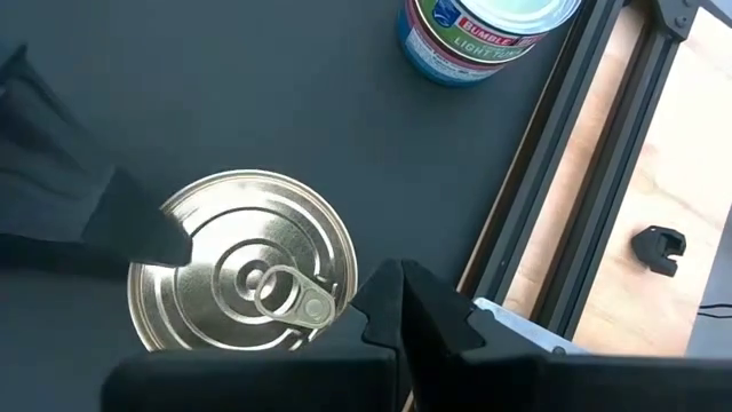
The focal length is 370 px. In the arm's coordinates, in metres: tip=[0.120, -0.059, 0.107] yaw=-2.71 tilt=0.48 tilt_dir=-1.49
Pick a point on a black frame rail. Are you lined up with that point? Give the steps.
Black frame rail: at (534, 187)
Going straight down, the gripper lands at: (351, 255)
Error right in the picture ≈ 0.117 m
Error up in the picture ≈ 0.044 m
Picture right, in the arm's axes = (cos(yaw), sin(yaw)) = (cos(-2.71), sin(-2.71)) = (-0.908, -0.418)
Picture up, in the arm's axes = (-sin(yaw), cos(yaw)) = (0.418, -0.908)
Move = error right × picture right + error up × picture up = 0.117 × (-0.908, -0.418) + 0.044 × (0.418, -0.908) = (-0.088, -0.089) m
Target = tip + move = (0.120, -0.059) + (-0.088, -0.089) = (0.032, -0.148) m
Distance to move = √((-0.088)² + (-0.089)²) = 0.125 m
Lined up (within 0.02 m)? 0.125 ≥ 0.02, so no
